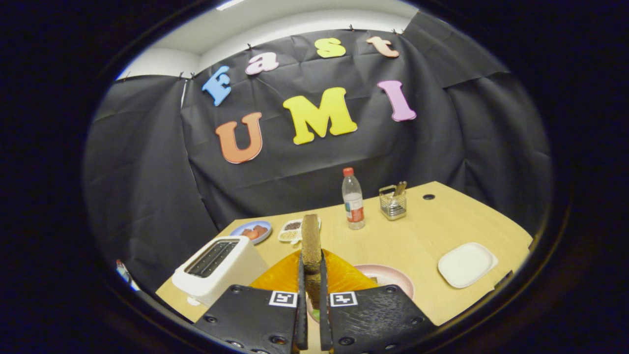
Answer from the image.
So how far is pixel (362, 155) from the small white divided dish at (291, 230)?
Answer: 57.5cm
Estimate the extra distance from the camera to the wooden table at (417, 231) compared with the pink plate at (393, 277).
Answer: 15.4cm
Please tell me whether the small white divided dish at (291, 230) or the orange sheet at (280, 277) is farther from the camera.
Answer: the small white divided dish
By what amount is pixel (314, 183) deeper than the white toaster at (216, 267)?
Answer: 70.4cm
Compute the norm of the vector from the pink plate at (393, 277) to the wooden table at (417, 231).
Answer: 21.9cm
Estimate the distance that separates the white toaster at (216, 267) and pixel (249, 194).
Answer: 76.2cm
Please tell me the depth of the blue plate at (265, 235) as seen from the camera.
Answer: 56.8cm
